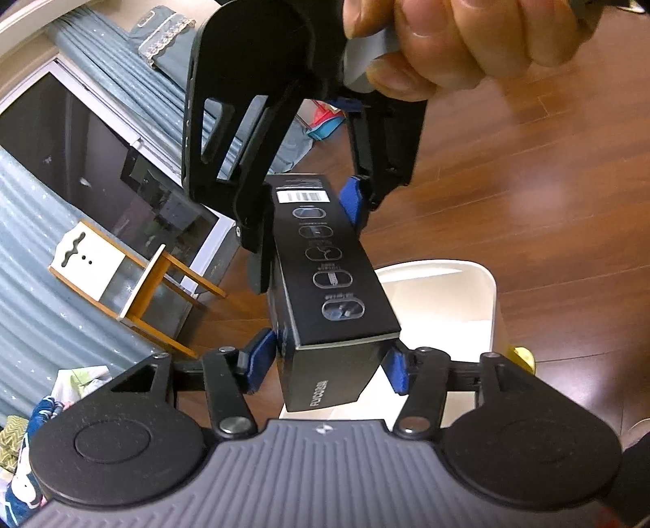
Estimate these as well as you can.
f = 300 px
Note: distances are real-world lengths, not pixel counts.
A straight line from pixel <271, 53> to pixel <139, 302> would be one hundred thirty-two centimetres long.
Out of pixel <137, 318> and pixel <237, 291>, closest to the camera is pixel <137, 318>.
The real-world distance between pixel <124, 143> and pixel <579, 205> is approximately two hundred forty-two centimetres.
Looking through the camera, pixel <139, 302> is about one hundred twelve centimetres away.
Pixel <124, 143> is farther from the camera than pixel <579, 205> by one hundred twenty-two centimetres.
